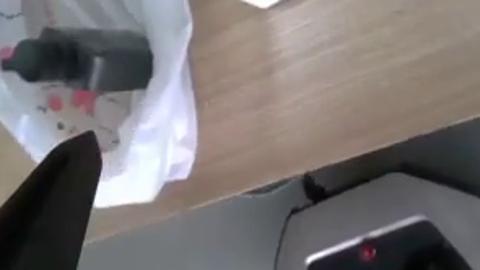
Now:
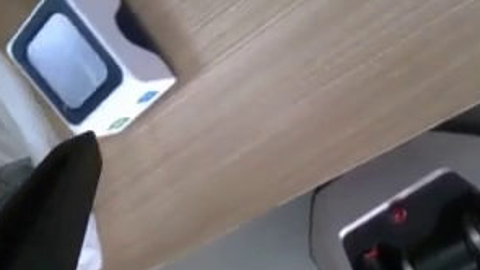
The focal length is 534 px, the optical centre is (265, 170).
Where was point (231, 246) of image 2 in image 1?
[249, 225]
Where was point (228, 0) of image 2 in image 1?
out of view
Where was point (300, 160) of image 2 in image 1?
out of view
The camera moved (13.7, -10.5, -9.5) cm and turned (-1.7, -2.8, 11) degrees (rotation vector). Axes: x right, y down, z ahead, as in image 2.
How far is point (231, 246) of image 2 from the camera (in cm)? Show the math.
In image 1: (249, 225)
Lens distortion: small
Without the rotation = (249, 225) rotated by (1.7, 2.8, -11) degrees = (284, 209)
Shift in x = 284 − 231 = 53 px
Pixels from centre = 284 − 265 = 19 px
Depth = (focal length × move right − pixels from centre × move ahead) ÷ shift = (534 × 13.7 − 19 × (-9.5)) ÷ 53 = (7315.8 − (-180.5)) ÷ 53 = 7496.3 ÷ 53 = 141.4 cm
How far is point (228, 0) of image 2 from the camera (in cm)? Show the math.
In image 1: out of view, so can't triangulate
Estimated depth ≈ 44.0 cm
